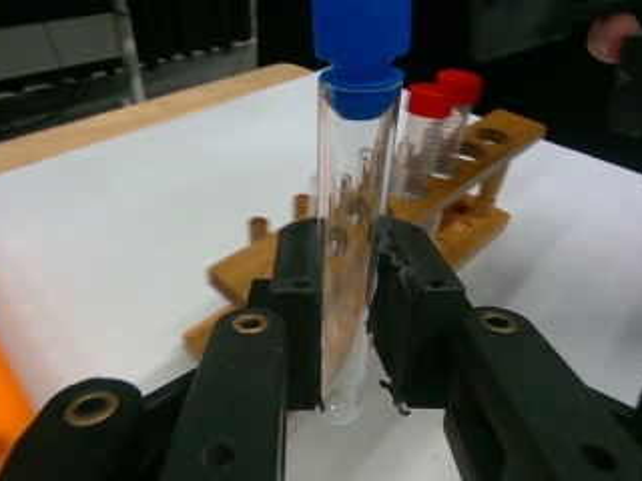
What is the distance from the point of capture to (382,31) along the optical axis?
2.22 inches

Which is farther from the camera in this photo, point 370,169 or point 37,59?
point 37,59

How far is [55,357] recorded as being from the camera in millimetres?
223

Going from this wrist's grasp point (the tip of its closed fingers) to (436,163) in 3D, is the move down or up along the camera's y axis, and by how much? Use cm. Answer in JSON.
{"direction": "up", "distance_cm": 4.5}

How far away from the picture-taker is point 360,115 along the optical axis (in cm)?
6.2

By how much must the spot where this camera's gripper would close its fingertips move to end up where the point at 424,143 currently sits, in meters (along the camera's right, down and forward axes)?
(0.041, -0.052, 0.086)

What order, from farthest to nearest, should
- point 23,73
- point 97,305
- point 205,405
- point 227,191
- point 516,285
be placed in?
point 23,73 → point 227,191 → point 516,285 → point 97,305 → point 205,405

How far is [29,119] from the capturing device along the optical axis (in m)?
1.69

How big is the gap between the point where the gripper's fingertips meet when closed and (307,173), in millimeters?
276

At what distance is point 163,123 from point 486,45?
1.135 ft

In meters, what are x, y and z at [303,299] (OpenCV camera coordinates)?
(-0.003, 0.011, 0.078)

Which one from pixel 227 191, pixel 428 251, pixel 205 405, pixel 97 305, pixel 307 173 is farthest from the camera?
pixel 307 173

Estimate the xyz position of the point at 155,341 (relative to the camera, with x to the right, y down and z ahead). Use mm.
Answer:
(-91, 56, 237)

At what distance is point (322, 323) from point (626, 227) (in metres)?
0.37

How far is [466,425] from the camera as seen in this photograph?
2.88 inches

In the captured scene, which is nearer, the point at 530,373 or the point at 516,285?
the point at 530,373

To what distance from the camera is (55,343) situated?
9.04 inches

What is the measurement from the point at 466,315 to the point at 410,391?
1.9 cm

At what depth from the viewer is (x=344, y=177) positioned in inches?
2.69

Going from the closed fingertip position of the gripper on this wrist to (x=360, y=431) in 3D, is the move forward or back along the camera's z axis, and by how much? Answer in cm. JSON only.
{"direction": "forward", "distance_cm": 9.4}

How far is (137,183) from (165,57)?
2169mm

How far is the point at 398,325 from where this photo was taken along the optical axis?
0.08 m

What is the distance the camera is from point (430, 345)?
0.257ft

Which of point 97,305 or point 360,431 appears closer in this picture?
point 360,431

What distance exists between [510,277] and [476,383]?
25.8cm

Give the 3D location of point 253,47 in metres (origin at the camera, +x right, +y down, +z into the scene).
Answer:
(-0.398, -1.145, 2.560)

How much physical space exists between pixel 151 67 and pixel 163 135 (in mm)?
2064
